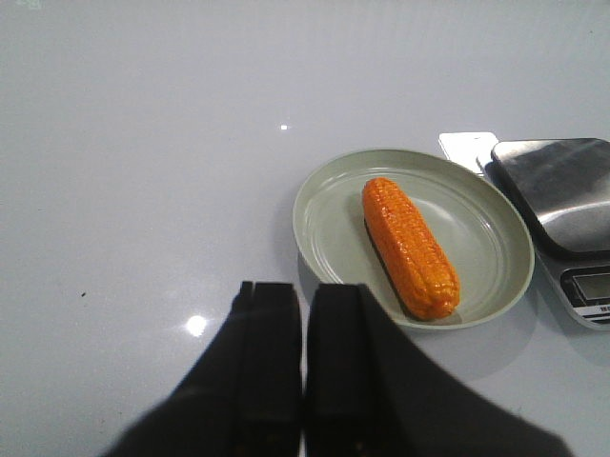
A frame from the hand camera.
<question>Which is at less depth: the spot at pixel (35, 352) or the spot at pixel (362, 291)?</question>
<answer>The spot at pixel (362, 291)</answer>
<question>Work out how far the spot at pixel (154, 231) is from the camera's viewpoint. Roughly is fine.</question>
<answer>About 0.40 meters</answer>
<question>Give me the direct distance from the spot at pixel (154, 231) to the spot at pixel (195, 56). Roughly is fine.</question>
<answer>About 0.30 meters</answer>
